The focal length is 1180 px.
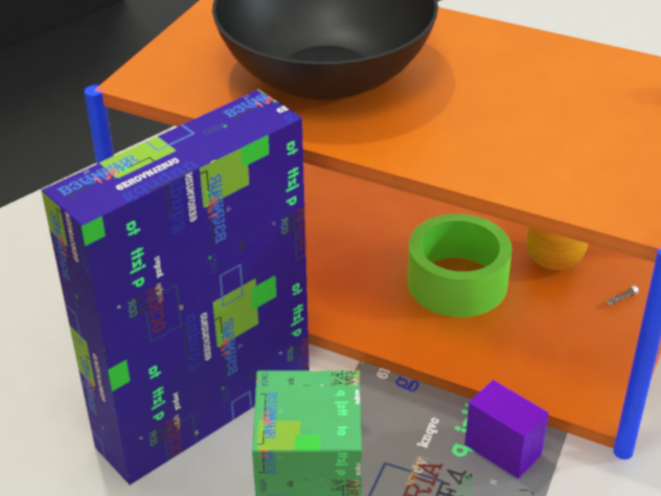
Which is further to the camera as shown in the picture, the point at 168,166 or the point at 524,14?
the point at 524,14

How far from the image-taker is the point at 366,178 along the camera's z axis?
3.157ft

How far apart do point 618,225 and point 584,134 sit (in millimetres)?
121

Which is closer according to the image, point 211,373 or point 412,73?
point 211,373

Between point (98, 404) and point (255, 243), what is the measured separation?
18.4cm

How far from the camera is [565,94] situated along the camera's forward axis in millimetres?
1033

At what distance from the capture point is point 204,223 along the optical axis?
0.893 metres

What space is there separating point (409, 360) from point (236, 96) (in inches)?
11.26

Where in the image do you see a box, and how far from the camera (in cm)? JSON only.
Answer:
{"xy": [184, 277], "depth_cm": 90.9}

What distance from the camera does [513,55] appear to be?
3.554 feet

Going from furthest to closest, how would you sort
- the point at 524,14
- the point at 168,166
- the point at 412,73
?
the point at 524,14
the point at 412,73
the point at 168,166

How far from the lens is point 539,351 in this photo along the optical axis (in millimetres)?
1091

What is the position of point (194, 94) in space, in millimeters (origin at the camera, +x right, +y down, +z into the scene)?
(-120, -135, 1039)

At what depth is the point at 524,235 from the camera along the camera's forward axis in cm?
121.8

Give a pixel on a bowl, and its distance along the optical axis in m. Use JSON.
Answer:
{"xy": [324, 31], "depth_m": 1.101}

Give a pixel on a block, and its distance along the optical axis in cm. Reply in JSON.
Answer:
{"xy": [505, 428], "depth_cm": 97.1}

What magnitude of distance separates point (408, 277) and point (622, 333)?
0.209 meters

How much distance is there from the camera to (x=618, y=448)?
100.6 centimetres

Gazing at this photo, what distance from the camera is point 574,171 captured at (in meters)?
0.948

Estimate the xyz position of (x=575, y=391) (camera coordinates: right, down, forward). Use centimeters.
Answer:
(21.8, 12.8, 105.2)
